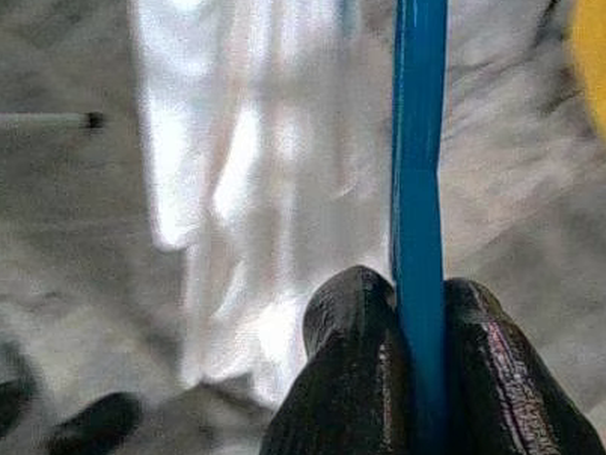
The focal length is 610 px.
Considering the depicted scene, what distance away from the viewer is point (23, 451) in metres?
0.593

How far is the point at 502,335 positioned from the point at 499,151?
97.3cm

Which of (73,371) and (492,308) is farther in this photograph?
(73,371)

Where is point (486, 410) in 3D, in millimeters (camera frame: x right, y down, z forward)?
(19, 19, 62)

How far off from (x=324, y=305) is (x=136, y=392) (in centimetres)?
77.2

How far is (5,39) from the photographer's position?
3.646ft

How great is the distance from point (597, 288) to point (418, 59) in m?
0.892

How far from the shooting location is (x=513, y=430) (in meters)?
0.059

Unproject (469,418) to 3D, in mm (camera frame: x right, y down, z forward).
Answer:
(18, 21, 63)

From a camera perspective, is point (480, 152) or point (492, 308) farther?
point (480, 152)

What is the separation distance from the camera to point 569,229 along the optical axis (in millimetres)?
912

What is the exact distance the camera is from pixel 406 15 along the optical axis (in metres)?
0.083

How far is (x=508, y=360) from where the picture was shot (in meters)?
0.068

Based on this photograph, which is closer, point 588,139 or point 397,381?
point 397,381

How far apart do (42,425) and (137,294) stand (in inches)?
12.35

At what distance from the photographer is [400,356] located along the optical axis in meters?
0.071

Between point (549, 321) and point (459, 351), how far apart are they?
84.4 centimetres

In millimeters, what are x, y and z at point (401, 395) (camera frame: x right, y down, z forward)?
(11, 18, 65)

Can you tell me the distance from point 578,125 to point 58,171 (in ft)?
2.774

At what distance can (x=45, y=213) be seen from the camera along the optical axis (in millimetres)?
945

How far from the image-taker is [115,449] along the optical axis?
75.1cm
